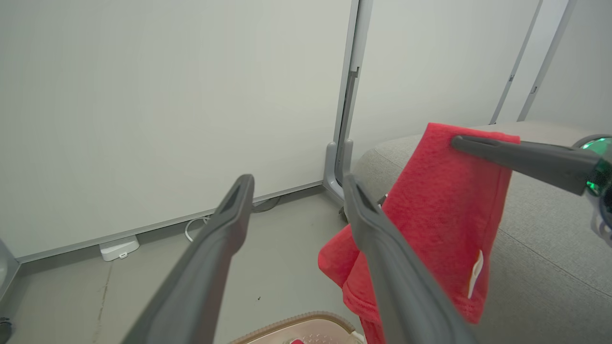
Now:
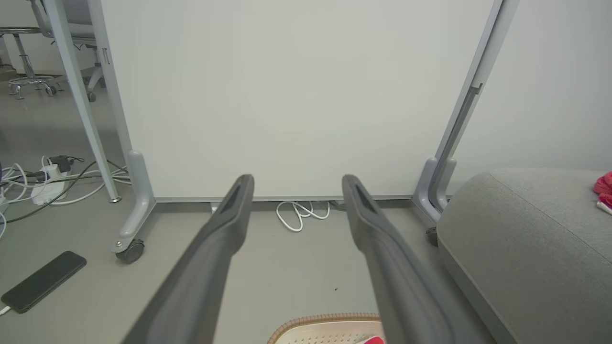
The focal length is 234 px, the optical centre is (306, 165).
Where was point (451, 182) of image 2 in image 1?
[352, 161]
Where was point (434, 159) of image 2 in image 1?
[333, 143]
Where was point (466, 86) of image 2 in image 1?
[346, 71]
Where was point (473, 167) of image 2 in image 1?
[368, 143]
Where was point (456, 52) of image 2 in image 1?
[328, 39]
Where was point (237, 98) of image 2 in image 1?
[91, 116]
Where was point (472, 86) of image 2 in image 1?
[351, 70]
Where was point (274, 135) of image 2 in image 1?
[154, 151]
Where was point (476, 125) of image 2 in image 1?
[362, 106]
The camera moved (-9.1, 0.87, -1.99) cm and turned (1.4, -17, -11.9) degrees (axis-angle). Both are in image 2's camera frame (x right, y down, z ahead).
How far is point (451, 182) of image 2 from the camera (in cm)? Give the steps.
Same point in image 1: (352, 161)
Lens distortion: small
With the camera's turn undone = (352, 161) rotated by (-1.4, 17, 11.9) degrees = (430, 185)
Parallax in x = 430 - 451 = -21 px
Pixels from centre = 430 - 306 = 124 px
Depth = (focal length * move right - pixels from centre * move ahead) / parallax = (234 * (-9.1) - 124 * (-1.99)) / (-21) = (-2129.4 - (-246.76)) / (-21) = -1882.64 / (-21) = 89.6 cm
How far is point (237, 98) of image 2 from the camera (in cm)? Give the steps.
Same point in image 1: (91, 116)
Lens distortion: too large to triangulate
Depth by eye ≈ 62.1 cm
